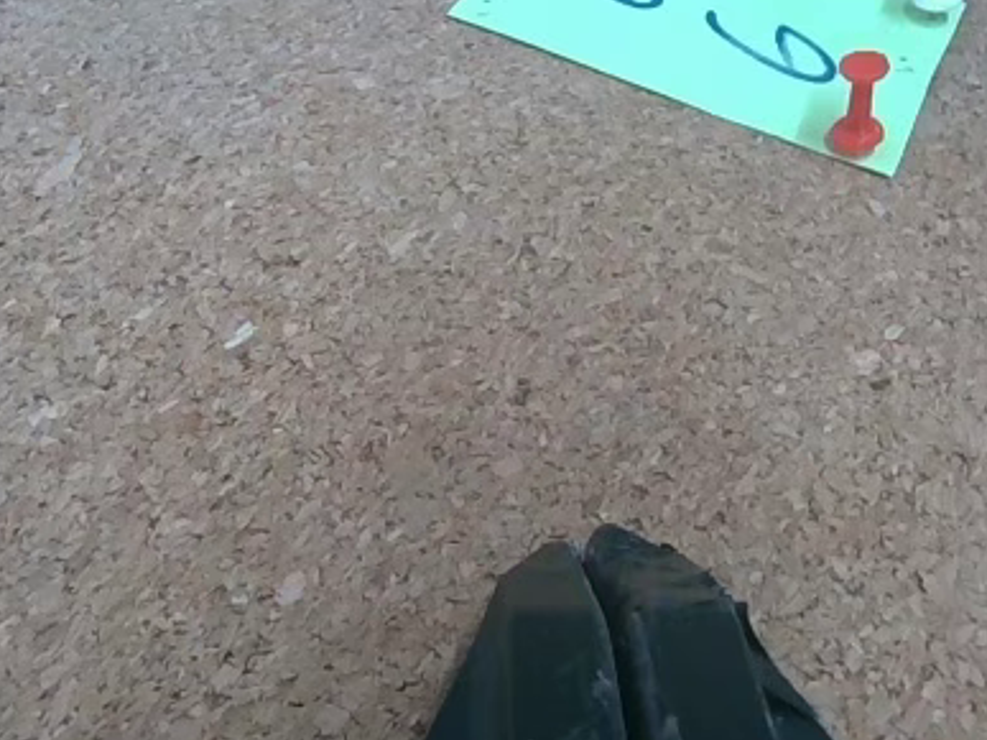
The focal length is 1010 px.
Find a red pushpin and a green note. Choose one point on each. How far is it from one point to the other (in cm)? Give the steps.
Red pushpin: at (855, 136), depth ≈ 14.9 cm
Green note: at (720, 21), depth ≈ 16.8 cm
Difference across the image ≈ 3.0 cm
Depth difference = 16.8 - 14.9 = 1.9 cm
Total distance = √(difference across the image² + depth difference²) = √(3.0² + 1.9²) = 3.6 cm
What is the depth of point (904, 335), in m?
0.13
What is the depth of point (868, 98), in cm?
14.6
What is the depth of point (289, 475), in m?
0.11
